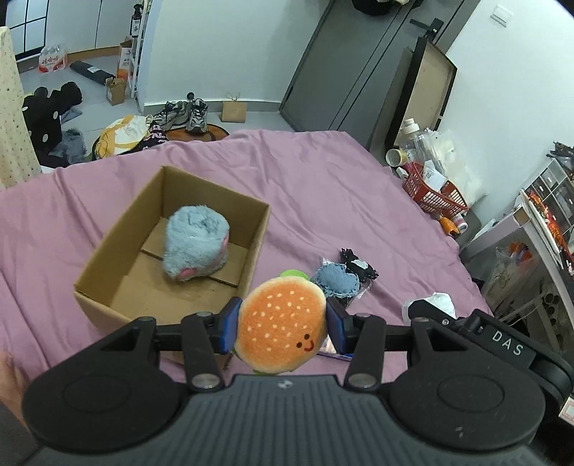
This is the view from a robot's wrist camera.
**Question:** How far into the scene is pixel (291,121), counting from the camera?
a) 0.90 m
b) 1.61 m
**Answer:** b

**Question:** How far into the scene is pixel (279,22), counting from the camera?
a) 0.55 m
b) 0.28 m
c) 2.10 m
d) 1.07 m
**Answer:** d

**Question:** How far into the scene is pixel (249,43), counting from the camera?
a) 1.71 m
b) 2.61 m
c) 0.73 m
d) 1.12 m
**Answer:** d

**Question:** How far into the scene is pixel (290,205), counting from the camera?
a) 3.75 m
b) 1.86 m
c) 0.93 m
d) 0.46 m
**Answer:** d

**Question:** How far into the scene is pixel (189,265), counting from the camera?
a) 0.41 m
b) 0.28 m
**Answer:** b

